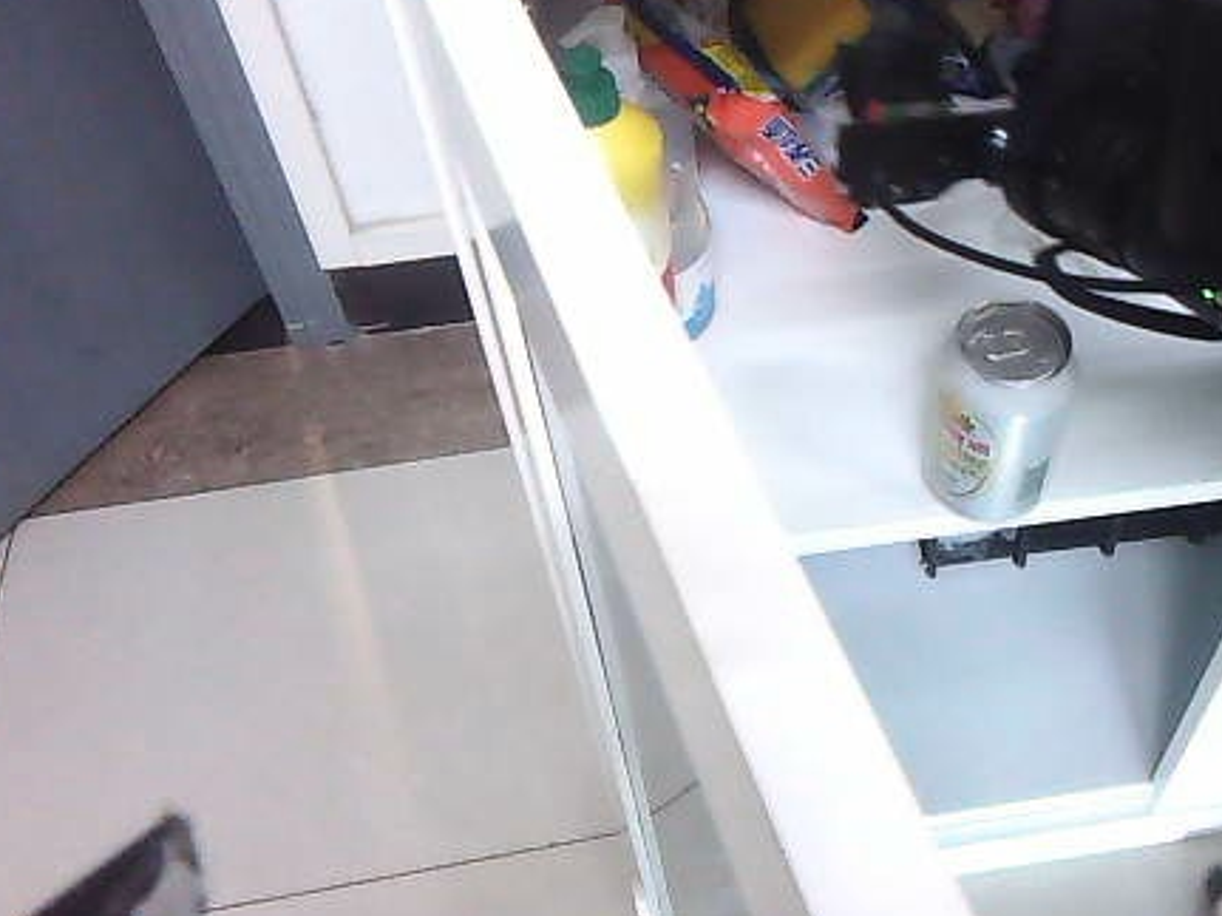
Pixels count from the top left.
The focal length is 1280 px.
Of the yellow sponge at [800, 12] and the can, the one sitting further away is the yellow sponge.
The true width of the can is 6 cm.
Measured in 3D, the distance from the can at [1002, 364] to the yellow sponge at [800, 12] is 40 cm.
